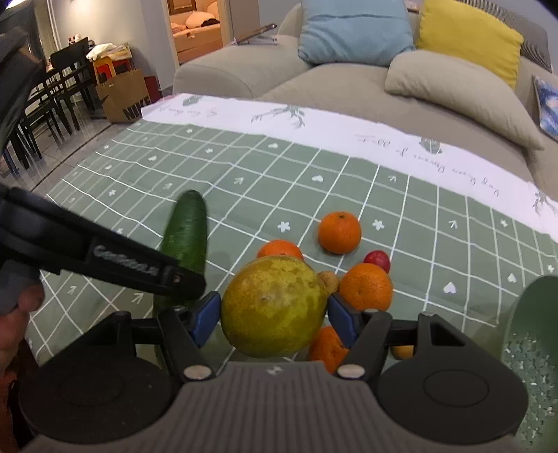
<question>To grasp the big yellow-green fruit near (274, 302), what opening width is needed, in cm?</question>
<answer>Roughly 5.2 centimeters</answer>
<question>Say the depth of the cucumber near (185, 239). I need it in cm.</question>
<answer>Roughly 17.5 centimeters</answer>
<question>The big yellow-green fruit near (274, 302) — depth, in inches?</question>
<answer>Roughly 4.5 inches</answer>
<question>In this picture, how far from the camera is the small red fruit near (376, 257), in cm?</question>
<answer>Roughly 22.6 centimeters</answer>
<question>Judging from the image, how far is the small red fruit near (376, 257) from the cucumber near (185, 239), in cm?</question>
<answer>Roughly 16.4 centimeters</answer>
